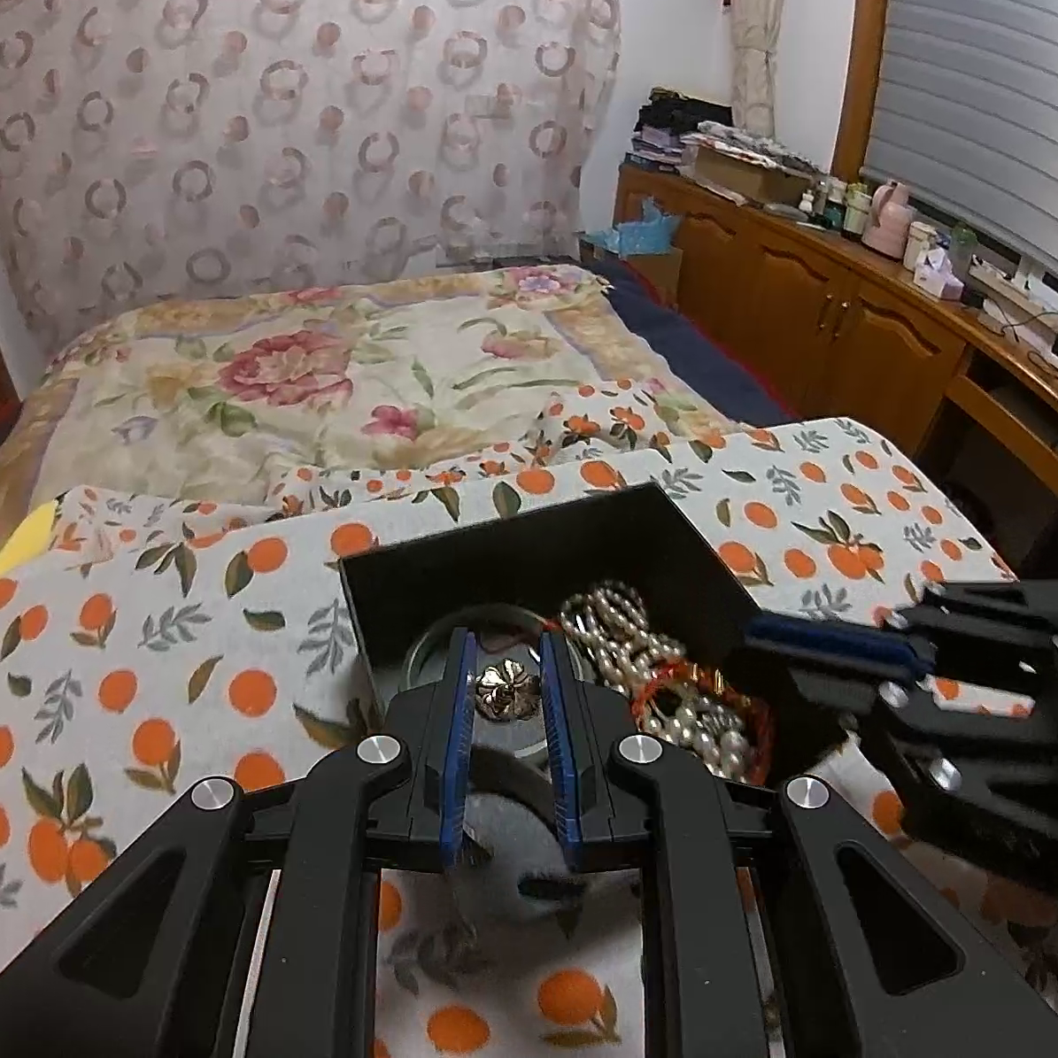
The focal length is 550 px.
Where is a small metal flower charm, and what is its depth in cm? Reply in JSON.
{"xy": [507, 691], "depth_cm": 12.6}
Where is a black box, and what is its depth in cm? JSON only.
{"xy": [532, 560], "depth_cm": 21.3}
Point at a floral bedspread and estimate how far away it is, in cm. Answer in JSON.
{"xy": [188, 400], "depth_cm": 82.1}
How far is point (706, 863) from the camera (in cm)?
5.5
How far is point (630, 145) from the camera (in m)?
1.83
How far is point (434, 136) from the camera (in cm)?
156.9
